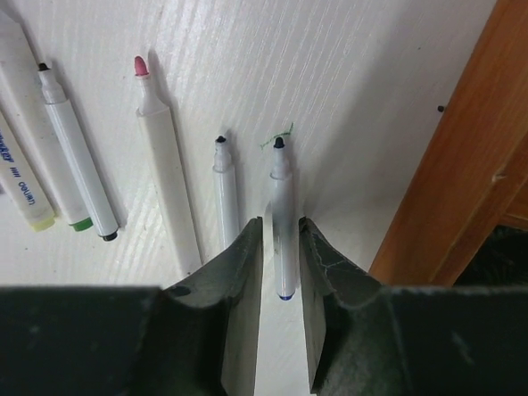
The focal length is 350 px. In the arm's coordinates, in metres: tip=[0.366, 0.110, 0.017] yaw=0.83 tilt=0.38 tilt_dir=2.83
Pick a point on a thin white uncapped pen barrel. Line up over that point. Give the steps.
Thin white uncapped pen barrel: pixel (283, 200)
Where the gripper would land: (281, 221)
Offset right in the picture ≈ 0.001 m
Offset up in the picture ≈ 0.011 m
Picture right, in the arm's axes = (cos(yaw), sin(yaw)) = (cos(0.83), sin(0.83)) = (0.675, 0.738)
Picture up, in the arm's axes = (-sin(yaw), cos(yaw)) = (-0.738, 0.675)
Move = offset right × picture right + offset up × picture up = 0.001 × (0.675, 0.738) + 0.011 × (-0.738, 0.675) = (-0.007, 0.008) m
New position = tip + move = (0.366, 0.110) + (-0.007, 0.008) = (0.359, 0.118) m
Length of the move = √((-0.007)² + 0.008²) = 0.011 m
Lined up to begin with (within 0.02 m)? 0.011 < 0.02, so yes
